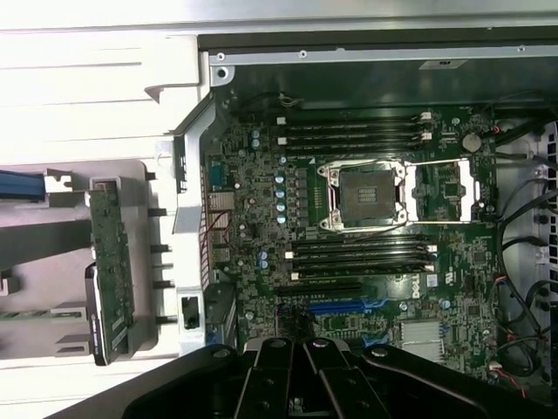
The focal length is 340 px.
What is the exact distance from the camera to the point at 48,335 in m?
0.365

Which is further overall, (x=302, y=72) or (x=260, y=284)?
(x=260, y=284)

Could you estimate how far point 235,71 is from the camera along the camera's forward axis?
0.686 feet

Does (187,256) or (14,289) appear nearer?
(187,256)

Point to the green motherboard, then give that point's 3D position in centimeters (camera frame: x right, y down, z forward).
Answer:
(253,200), at (-2.5, -1.3, 34.8)

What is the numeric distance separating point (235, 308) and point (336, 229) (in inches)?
5.22

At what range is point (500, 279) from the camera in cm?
35.4

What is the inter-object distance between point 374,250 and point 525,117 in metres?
0.226

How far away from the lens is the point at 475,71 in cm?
24.2

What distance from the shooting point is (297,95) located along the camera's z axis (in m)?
0.306

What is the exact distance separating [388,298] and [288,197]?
0.152 metres

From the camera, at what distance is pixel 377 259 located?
360 millimetres

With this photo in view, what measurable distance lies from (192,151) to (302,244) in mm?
174

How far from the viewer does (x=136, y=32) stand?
0.367m

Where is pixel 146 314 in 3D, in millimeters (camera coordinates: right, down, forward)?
(-143, 110, 371)

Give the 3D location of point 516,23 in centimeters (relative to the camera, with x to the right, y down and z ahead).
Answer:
(26.2, -20.9, 37.3)

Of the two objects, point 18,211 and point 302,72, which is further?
point 18,211

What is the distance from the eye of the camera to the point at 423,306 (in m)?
0.366
